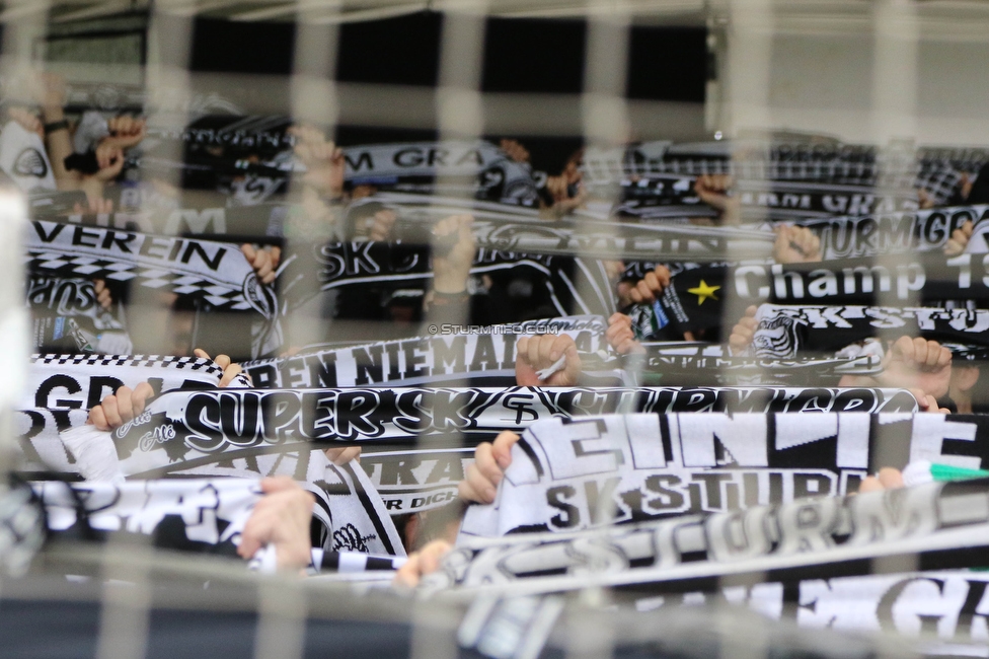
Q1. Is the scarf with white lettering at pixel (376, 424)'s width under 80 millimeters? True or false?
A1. False

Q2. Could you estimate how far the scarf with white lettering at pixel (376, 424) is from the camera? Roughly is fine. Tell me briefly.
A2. The scarf with white lettering at pixel (376, 424) is at a depth of 2.26 meters.

